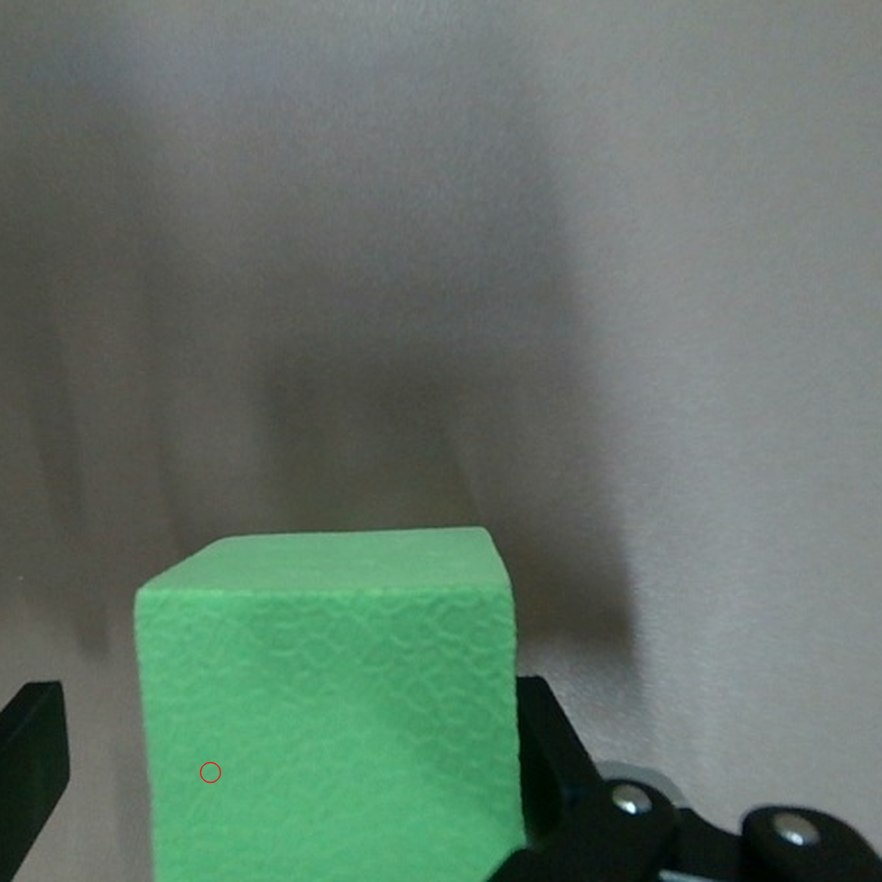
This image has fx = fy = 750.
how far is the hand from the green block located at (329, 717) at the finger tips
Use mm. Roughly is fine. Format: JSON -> {"result_mm": 59}
